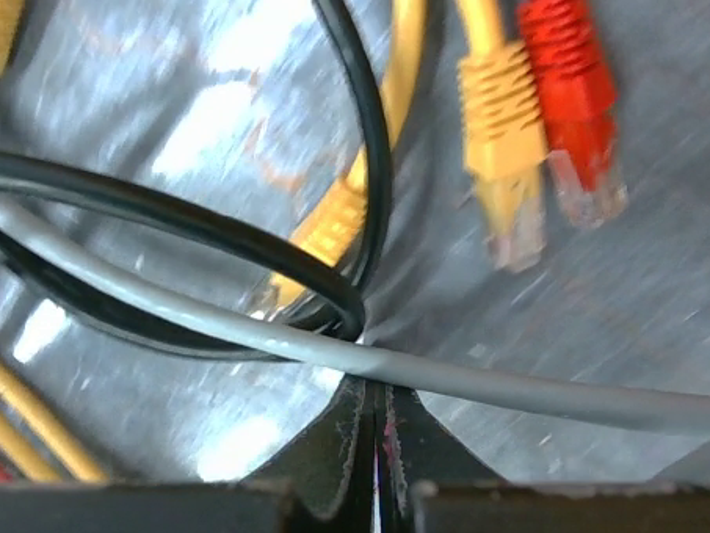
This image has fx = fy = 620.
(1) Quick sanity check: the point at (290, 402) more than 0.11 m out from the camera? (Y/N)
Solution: Y.
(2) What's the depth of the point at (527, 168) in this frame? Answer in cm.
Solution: 12.2 cm.
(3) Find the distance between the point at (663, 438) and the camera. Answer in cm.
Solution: 14.3 cm.
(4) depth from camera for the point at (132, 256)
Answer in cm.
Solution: 15.7 cm.
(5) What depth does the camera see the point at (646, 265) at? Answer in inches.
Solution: 5.1 in.
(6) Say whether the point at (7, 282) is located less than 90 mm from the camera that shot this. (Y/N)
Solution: N.
